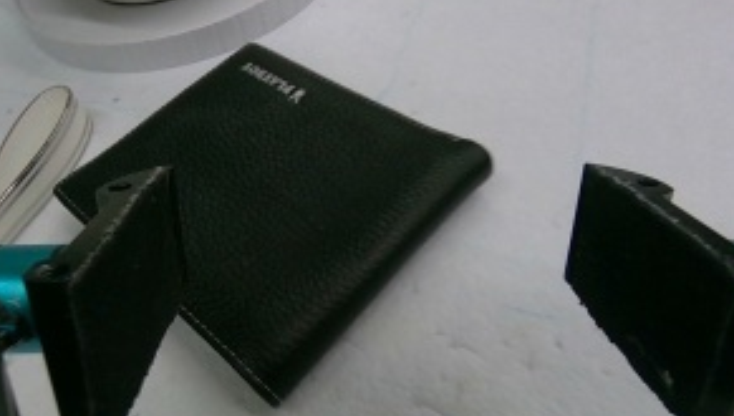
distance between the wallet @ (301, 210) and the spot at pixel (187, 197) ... 3.8 cm
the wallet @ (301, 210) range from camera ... 16.2 cm
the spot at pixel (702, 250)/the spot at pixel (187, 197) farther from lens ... The spot at pixel (187, 197)
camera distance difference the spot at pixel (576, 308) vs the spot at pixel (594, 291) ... 5.0 cm
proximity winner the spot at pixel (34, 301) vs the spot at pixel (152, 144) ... The spot at pixel (34, 301)
